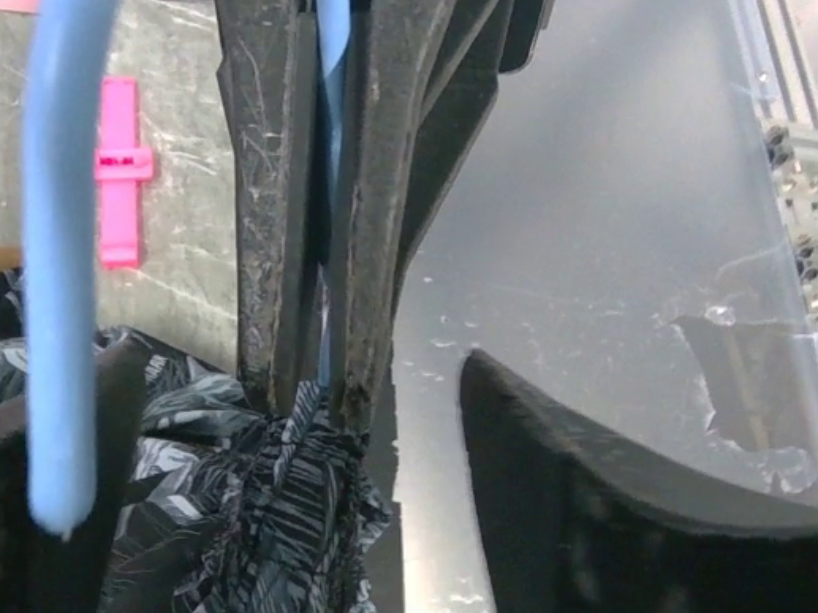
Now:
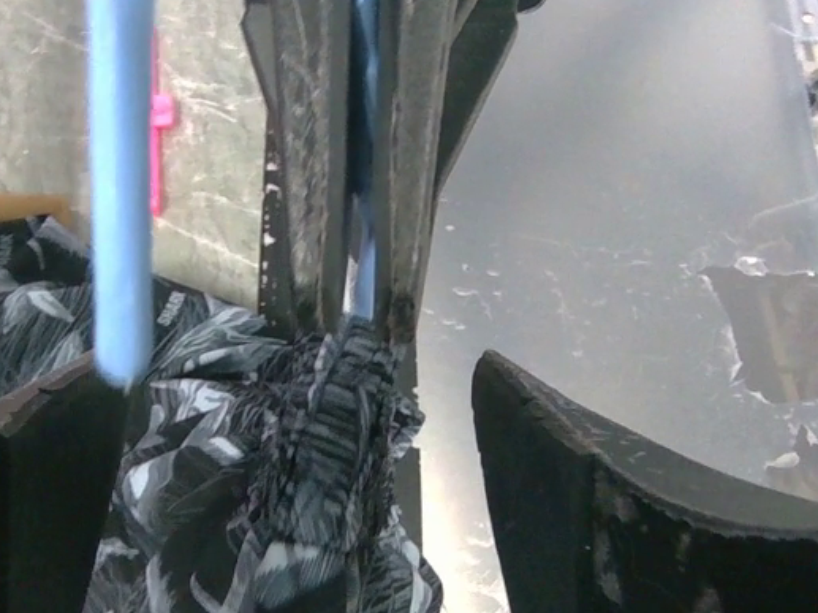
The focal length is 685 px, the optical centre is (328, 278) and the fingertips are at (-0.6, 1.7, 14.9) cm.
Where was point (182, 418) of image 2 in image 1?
[143, 477]
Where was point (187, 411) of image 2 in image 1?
[149, 469]
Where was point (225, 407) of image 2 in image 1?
[188, 468]
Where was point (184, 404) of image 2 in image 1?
[145, 462]
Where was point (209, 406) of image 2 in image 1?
[172, 465]
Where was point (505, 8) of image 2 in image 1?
[487, 71]
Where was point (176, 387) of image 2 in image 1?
[140, 443]
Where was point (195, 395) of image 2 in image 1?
[158, 453]
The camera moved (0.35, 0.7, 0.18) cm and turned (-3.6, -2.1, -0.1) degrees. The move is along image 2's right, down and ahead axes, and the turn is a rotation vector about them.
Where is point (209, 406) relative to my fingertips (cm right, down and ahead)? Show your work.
In image 1: (172, 465)
Lens distortion: too large to triangulate
Estimated depth: about 29.6 cm
Right of the camera = (x - centre x) * depth / focal length = (209 - 328) * 29.6 / 685 = -5.1 cm
Down from the camera = (y - centre y) * depth / focal length = (406 - 278) * 29.6 / 685 = 5.5 cm
From the fingertips = (right, down, depth) - fingertips = (-5.1, 5.5, 29.6) - (-0.6, 1.7, 14.9) = (-4.5, 3.8, 14.7) cm
Would the fingertips close on that exact spot? no
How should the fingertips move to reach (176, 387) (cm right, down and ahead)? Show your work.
In image 1: (140, 443)
Lens distortion: too large to triangulate
Estimated depth: about 32.0 cm
Right of the camera = (x - centre x) * depth / focal length = (176 - 328) * 32.0 / 685 = -7.1 cm
Down from the camera = (y - centre y) * depth / focal length = (387 - 278) * 32.0 / 685 = 5.1 cm
From the fingertips = (right, down, depth) - fingertips = (-7.1, 5.1, 32.0) - (-0.6, 1.7, 14.9) = (-6.5, 3.4, 17.1) cm
Would the fingertips close on that exact spot? no
